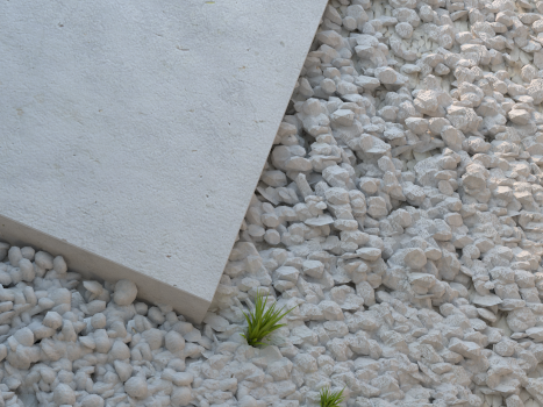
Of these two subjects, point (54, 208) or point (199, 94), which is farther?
point (199, 94)

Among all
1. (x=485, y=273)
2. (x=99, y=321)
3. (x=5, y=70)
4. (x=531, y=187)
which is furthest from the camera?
(x=531, y=187)

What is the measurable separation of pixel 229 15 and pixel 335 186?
46 cm

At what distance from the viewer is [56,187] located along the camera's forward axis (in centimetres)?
197

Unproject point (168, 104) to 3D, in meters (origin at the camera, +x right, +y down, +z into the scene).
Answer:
(-0.22, -0.21, 2.14)

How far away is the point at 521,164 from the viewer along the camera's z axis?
2.42 m

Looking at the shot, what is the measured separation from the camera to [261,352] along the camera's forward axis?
2004 millimetres

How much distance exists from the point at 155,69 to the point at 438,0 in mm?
848

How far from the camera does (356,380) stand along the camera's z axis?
2.02 meters

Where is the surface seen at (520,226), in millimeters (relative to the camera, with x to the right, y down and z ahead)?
(569, 52, 2375)

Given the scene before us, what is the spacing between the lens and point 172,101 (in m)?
2.15

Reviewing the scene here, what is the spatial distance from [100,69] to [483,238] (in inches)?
36.0

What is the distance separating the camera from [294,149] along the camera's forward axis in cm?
225

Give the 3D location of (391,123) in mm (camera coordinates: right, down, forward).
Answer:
(276, -184, 2385)

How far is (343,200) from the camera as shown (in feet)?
7.16

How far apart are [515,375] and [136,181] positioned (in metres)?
0.88

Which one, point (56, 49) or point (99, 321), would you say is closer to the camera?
point (99, 321)

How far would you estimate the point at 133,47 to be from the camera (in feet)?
7.20

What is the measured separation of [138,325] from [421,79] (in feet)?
3.27

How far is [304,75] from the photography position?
2427mm

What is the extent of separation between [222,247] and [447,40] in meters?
0.93

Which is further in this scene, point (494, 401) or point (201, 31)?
point (201, 31)

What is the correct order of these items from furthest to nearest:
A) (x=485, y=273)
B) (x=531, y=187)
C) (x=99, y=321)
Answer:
(x=531, y=187) > (x=485, y=273) > (x=99, y=321)
